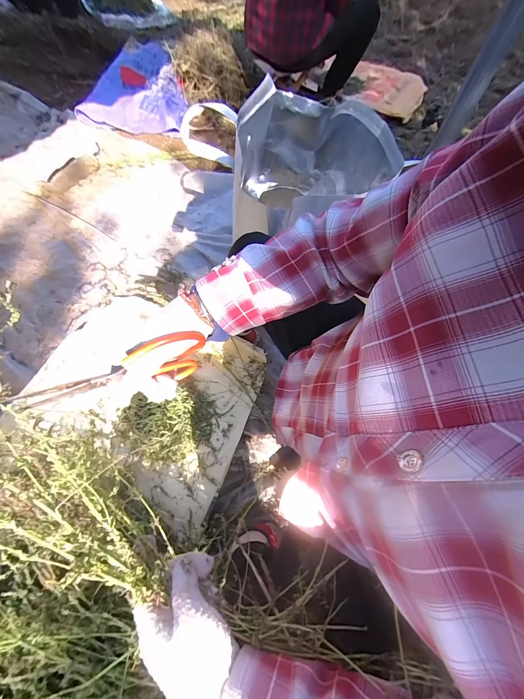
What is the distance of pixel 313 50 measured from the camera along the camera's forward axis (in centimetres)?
117.1

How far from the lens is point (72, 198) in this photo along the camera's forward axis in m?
1.09

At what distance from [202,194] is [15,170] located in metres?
0.80

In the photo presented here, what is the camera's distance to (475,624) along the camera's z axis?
0.15 meters

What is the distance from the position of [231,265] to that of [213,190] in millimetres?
1029

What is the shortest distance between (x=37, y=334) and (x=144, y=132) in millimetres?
1064

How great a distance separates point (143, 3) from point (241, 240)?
194.0 cm

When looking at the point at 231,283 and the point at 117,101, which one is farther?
the point at 117,101

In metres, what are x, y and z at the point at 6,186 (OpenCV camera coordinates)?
(-1.050, -0.668, 1.120)

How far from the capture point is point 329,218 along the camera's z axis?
1.003 feet

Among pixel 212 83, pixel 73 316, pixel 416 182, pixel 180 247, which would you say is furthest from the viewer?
pixel 212 83

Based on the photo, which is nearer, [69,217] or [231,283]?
[231,283]

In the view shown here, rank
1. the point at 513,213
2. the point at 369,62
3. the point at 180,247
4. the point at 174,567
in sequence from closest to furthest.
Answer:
the point at 513,213 → the point at 174,567 → the point at 180,247 → the point at 369,62

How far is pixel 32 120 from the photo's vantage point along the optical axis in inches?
51.62

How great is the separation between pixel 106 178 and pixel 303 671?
1.53 meters

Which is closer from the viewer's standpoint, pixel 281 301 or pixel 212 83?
pixel 281 301

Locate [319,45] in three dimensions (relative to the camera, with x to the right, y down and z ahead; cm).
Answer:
(24.3, -129.1, 115.9)

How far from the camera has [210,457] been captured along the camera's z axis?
0.69 metres

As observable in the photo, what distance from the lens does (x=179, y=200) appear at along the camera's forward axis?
1.13 metres

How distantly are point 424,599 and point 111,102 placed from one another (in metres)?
2.01

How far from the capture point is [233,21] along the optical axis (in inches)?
56.44

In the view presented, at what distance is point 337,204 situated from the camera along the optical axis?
313 millimetres

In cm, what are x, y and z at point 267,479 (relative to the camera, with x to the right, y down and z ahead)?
(1.4, 32.9, 68.9)
